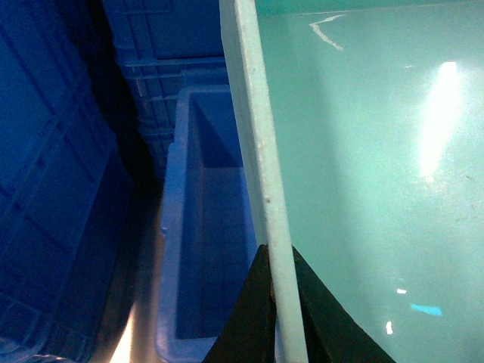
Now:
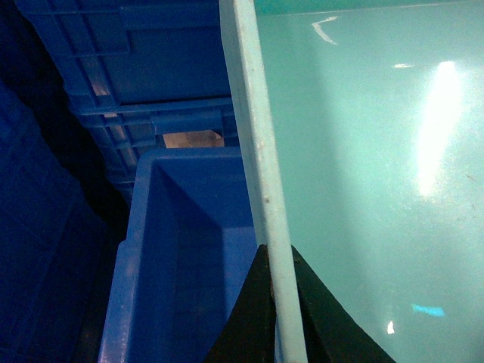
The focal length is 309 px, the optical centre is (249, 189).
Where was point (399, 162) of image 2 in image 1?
moved
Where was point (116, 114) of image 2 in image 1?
[153, 67]
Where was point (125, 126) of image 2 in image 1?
[160, 79]
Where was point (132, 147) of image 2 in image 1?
[163, 99]
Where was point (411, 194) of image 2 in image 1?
moved
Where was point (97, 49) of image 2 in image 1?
[144, 7]
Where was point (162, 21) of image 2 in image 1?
out of view
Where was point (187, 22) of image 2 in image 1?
out of view
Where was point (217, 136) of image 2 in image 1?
hidden
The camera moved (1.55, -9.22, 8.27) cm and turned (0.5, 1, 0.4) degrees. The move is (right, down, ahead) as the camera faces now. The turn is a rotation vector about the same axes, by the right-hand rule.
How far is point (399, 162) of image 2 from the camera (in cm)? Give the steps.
Same point in image 1: it moved, so can't triangulate
Depth ≈ 16.6 cm
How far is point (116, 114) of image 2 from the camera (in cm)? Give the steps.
Same point in image 1: (153, 67)
Lens distortion: small
Without the rotation = (153, 67) rotated by (-0.5, -1, -0.4) degrees = (147, 70)
Parallax in y = 70 - 114 = -44 px
Pixels from centre = 70 - 189 = -119 px
Depth = (focal length × move down - pixels from centre × move ahead) / parallax = (309 × (-9.22) - (-119) × 8.27) / (-44) = (-2848.98 - (-984.13)) / (-44) = -1864.85 / (-44) = 42.4 cm
